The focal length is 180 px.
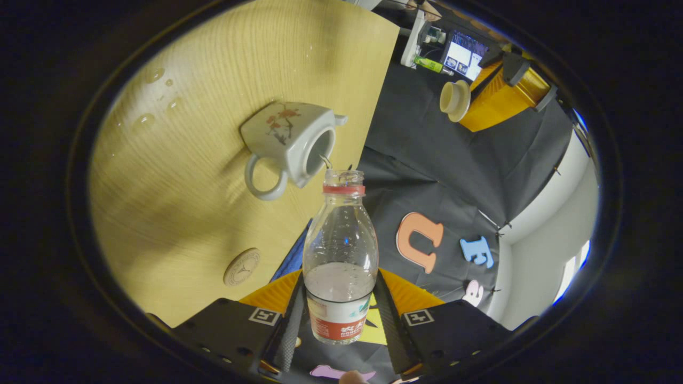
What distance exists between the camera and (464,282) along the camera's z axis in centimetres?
68.9

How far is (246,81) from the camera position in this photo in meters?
0.070

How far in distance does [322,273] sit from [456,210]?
1.135m

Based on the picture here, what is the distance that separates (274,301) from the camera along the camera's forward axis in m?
0.079

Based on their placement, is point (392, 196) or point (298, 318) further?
point (392, 196)

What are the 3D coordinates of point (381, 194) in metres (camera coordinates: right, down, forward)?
(0.192, -0.011, 0.837)

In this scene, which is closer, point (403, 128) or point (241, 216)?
point (241, 216)

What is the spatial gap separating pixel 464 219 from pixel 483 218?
31.3 cm

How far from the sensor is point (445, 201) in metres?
0.944

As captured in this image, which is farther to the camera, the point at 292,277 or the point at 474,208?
the point at 474,208

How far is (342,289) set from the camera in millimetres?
100

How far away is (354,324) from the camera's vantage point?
0.102 meters

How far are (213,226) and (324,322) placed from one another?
13.1cm

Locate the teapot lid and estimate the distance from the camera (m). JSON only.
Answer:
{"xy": [454, 99], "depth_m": 0.098}

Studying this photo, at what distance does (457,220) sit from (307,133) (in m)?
1.141

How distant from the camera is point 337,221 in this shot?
10.9cm

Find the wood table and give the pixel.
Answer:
[176,213]

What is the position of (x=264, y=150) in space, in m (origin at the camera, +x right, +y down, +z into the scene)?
(-0.045, -0.031, 0.089)

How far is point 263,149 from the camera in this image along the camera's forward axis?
89 millimetres

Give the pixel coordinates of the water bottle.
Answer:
(340,250)
